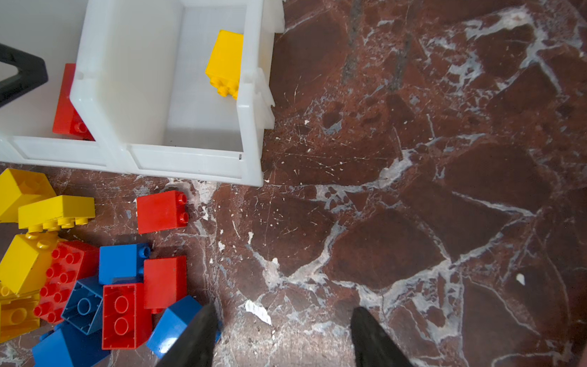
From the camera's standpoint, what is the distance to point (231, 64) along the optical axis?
0.638 ft

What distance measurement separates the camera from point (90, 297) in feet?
0.670

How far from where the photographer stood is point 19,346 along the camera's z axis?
22.6cm

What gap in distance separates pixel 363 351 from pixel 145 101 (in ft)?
0.738

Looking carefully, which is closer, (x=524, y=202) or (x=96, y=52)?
(x=96, y=52)

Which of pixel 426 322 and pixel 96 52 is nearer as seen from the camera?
pixel 96 52

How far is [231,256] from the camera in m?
0.212

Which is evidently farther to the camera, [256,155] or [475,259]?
[475,259]

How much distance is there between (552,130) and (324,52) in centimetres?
19.0

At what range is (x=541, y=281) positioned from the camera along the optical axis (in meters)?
0.186

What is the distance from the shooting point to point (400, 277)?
196 millimetres

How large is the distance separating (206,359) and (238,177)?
0.121 metres

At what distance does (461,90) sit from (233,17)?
0.720 ft

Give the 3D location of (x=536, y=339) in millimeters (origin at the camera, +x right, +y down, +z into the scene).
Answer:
(173, 104, 182)

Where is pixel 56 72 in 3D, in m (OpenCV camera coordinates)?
(-0.245, -0.108, 0.231)

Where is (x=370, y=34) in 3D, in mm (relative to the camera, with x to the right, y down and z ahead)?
(70, -128, 222)

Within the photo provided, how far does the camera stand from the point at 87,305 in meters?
0.207

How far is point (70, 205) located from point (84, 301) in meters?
0.082

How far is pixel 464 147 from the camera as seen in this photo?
202 millimetres

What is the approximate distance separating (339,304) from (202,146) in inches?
7.03

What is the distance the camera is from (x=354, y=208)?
206mm
